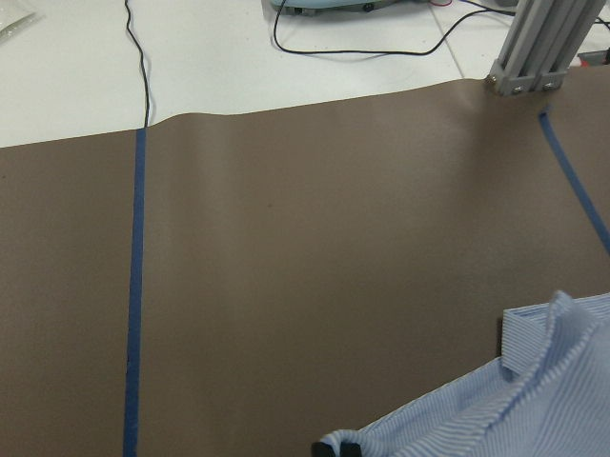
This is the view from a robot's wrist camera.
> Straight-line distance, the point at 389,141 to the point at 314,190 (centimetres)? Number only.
9
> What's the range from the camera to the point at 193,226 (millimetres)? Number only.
394
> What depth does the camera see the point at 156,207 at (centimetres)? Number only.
40
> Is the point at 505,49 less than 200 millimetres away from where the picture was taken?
No.
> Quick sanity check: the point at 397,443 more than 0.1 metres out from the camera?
Yes.
